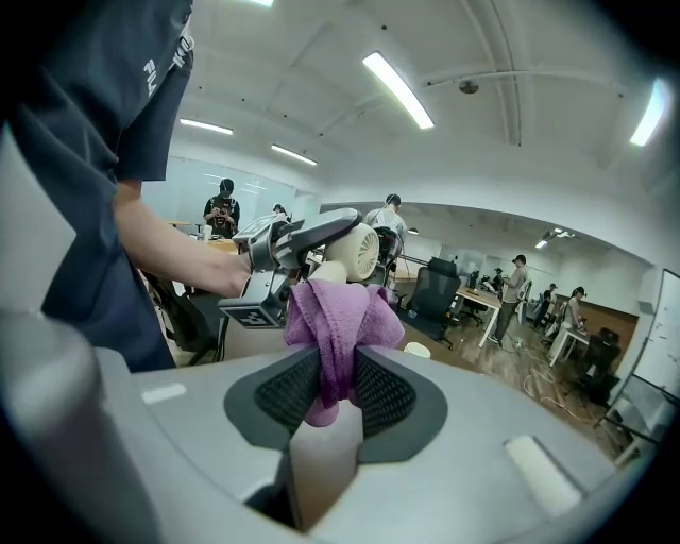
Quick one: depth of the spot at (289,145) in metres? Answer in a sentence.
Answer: From where the picture was taken, the spot at (289,145) is about 3.89 m away.
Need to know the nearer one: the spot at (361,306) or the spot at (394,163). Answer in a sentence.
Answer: Looking at the spot at (361,306) and the spot at (394,163), the camera sits closer to the spot at (361,306).
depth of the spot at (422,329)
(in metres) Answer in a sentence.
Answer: As far as I can tell, the spot at (422,329) is 1.42 m from the camera.
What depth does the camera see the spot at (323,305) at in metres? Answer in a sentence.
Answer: The spot at (323,305) lies at roughly 0.10 m from the camera.
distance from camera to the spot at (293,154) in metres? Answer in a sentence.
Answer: From the viewpoint of this photo, the spot at (293,154) is 3.15 m away.
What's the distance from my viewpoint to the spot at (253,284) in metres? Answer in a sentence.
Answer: Looking through the camera, the spot at (253,284) is about 0.16 m away.
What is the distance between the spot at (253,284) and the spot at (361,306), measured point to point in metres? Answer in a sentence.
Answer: The distance separating the spot at (253,284) and the spot at (361,306) is roughly 0.12 m.
